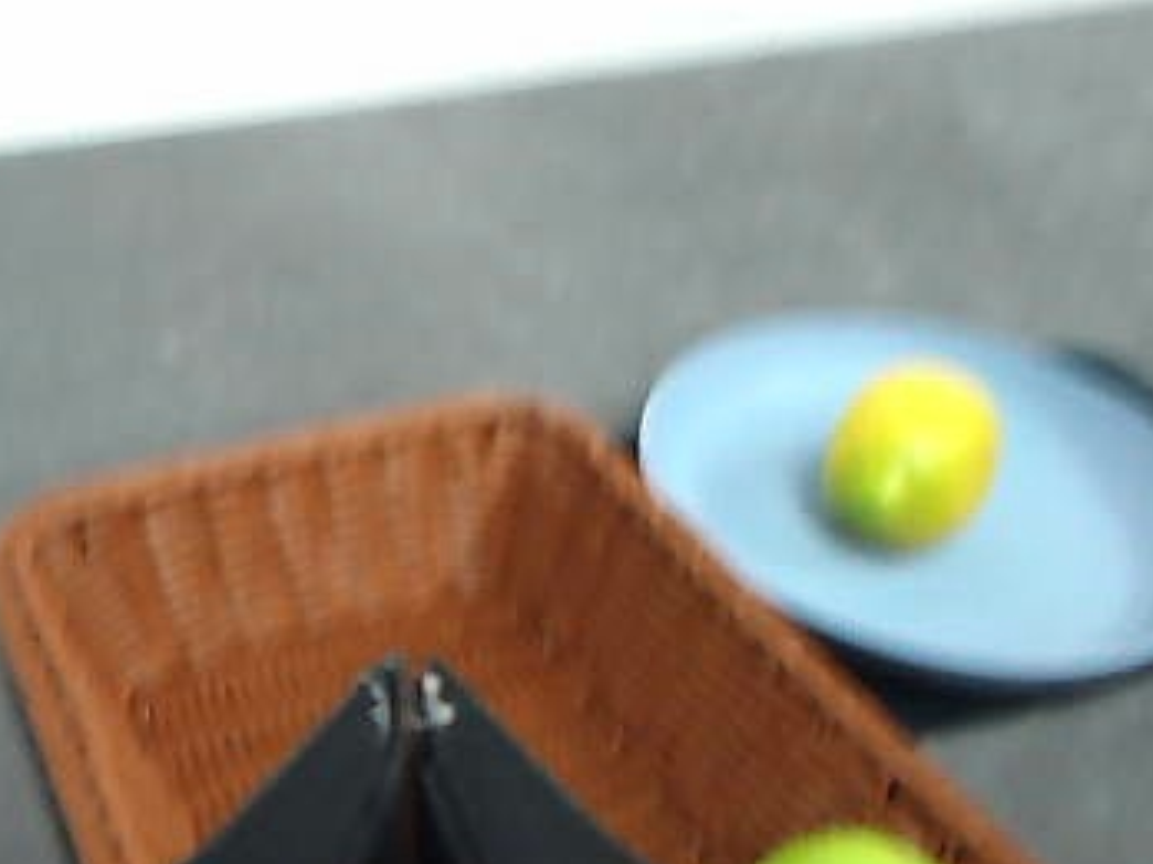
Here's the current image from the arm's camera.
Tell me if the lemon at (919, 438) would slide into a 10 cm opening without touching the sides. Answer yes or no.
yes
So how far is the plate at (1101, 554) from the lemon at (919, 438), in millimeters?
85 mm
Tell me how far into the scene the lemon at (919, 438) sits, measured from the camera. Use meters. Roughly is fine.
0.51 m
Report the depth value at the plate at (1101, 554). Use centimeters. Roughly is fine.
53 cm
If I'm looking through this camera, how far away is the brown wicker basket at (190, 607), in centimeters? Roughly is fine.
46 cm
